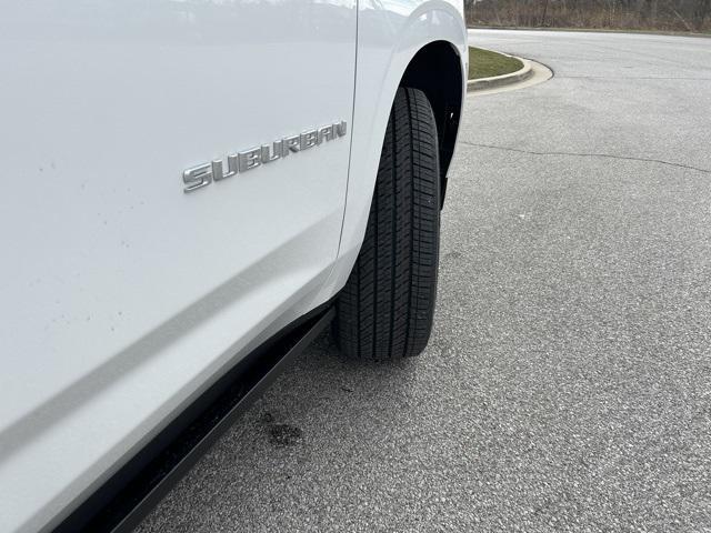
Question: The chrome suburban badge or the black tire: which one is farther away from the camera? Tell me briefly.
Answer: The black tire is more distant.

